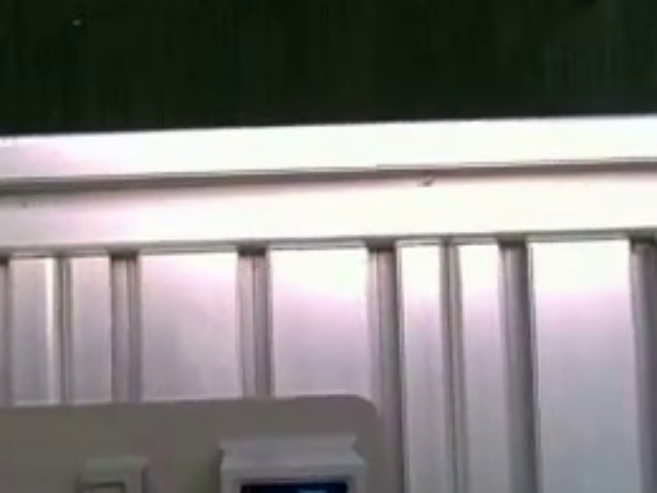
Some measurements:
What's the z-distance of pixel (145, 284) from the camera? The camera is 0.299 m from pixel (145, 284).
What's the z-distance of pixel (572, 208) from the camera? The camera is 0.313 m from pixel (572, 208).
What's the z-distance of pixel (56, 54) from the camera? The camera is 1.048 m from pixel (56, 54).
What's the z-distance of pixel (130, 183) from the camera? The camera is 0.300 m from pixel (130, 183).
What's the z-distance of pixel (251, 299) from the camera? The camera is 0.303 m from pixel (251, 299).
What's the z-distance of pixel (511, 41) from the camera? The camera is 1.069 m from pixel (511, 41).
